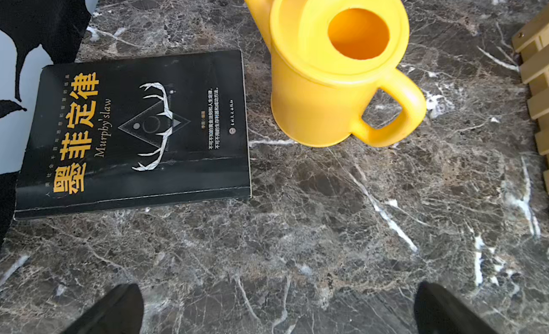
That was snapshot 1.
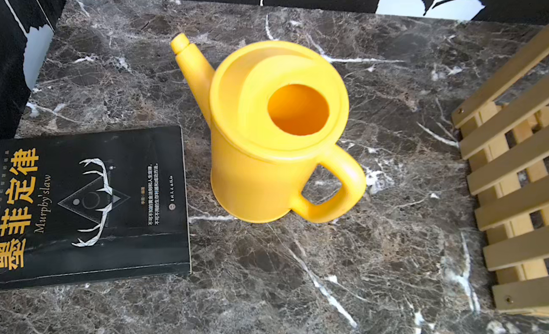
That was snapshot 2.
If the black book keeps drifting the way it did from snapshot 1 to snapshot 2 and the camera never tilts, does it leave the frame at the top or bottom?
bottom
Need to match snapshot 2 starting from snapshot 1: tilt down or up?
up
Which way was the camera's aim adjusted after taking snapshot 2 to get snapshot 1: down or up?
down
